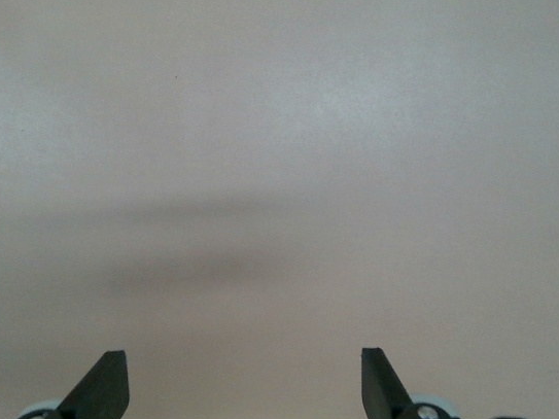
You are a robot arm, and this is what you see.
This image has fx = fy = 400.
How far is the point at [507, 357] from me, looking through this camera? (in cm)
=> around 63.5cm
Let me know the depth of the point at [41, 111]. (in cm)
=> around 58.4cm
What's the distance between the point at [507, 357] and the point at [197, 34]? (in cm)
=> around 68.6cm
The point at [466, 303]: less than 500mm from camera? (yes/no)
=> no
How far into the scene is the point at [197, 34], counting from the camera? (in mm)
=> around 562mm
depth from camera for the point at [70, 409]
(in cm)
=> around 11.8cm
